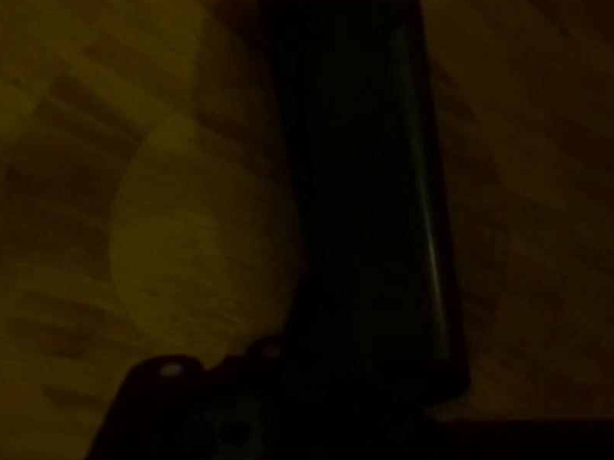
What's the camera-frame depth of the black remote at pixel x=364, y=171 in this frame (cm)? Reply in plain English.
The camera is 20.0 centimetres from the black remote at pixel x=364, y=171.
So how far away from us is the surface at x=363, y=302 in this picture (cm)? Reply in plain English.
Around 21.3 centimetres.
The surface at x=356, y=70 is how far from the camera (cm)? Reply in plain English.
It's roughly 19.1 centimetres from the lens.
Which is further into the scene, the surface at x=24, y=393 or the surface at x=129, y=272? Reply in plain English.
That would be the surface at x=129, y=272.
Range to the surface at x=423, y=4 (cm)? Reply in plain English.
Close to 21.0 centimetres.
